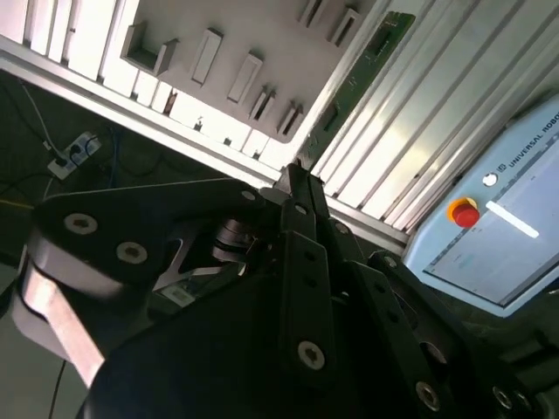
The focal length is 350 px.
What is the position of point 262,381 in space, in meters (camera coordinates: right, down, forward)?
(-0.003, 0.032, 0.063)

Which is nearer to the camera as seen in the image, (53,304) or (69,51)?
(53,304)

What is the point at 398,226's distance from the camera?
496mm

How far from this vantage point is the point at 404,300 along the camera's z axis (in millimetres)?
112

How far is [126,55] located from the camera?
335mm

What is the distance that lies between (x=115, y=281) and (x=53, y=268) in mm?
14

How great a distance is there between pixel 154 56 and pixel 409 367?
38.6cm

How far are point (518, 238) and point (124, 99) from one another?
53.9 centimetres

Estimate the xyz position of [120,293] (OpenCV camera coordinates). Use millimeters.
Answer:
(-31, 17, 68)

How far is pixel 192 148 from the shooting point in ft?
1.42

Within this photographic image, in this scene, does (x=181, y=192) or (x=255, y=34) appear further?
(x=255, y=34)

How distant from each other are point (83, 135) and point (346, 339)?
4.697 ft

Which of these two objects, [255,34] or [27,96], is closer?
[255,34]

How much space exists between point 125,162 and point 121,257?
1390 millimetres

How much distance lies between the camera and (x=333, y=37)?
0.34m

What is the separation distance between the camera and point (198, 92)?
0.39 meters

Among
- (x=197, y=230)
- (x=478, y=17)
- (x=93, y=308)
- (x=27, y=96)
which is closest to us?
(x=93, y=308)

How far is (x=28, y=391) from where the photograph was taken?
1343 millimetres

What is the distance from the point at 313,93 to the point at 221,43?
0.11m

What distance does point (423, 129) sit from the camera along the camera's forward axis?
41.9cm

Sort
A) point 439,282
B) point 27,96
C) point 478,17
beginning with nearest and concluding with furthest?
point 478,17, point 439,282, point 27,96

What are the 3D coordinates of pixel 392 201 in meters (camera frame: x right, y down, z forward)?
(0.156, -0.008, 0.473)

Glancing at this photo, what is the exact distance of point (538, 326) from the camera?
5.884ft
